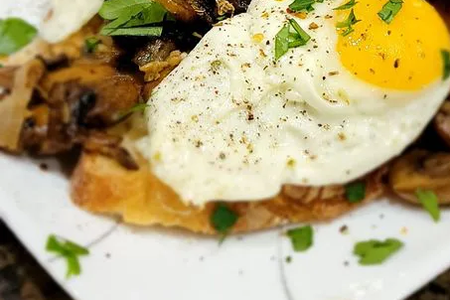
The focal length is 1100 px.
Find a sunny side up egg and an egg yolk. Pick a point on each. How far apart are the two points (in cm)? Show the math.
Sunny side up egg: pixel (301, 84), depth ≈ 35.7 cm
Egg yolk: pixel (391, 39), depth ≈ 36.2 cm
Offset across the image ≈ 3.3 cm
Depth offset = 36.2 - 35.7 = 0.5 cm
Distance = sqrt(offset across the image^2 + depth offset^2) = sqrt(3.3^2 + 0.5^2) = 3.3 cm
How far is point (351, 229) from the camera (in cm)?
33.9
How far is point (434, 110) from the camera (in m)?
0.36
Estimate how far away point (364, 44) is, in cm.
36.3
